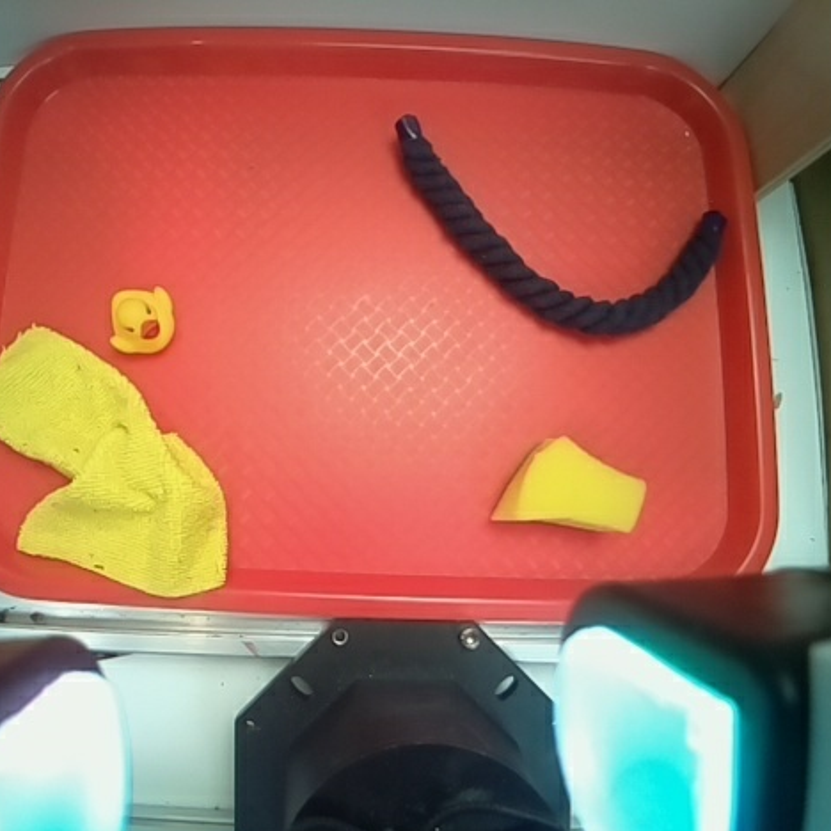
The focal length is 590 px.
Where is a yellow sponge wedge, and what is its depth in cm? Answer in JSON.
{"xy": [570, 489], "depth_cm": 26.2}
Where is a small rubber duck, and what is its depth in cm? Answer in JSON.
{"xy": [142, 320], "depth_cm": 27.9}
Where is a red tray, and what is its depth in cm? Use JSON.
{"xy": [340, 595], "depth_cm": 27.3}
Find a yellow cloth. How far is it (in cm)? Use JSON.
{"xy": [109, 471], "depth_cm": 26.2}
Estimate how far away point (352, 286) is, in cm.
29.8
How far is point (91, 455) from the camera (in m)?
0.275
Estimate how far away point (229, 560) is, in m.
0.284
